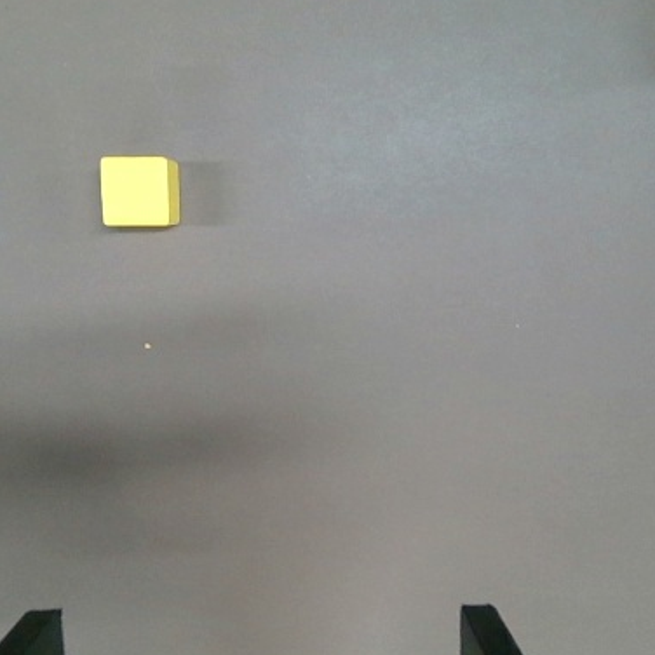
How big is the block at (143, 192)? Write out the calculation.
True size ≈ 5.5 cm
Edge pixels: (101, 192), (178, 192)
Apparent size = 178 - 101 = 77 px
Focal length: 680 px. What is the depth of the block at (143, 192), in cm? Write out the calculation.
Distance = focal length · true size / apparent size = 680 · 5.5 / 77 = 48.6 cm
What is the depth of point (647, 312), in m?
0.562
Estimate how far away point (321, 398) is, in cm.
58.2
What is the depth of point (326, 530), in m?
0.611
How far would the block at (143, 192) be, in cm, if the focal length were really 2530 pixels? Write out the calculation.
Distance = focal length · true size / apparent size = 2530 · 5.5 / 77 = 180.7 cm
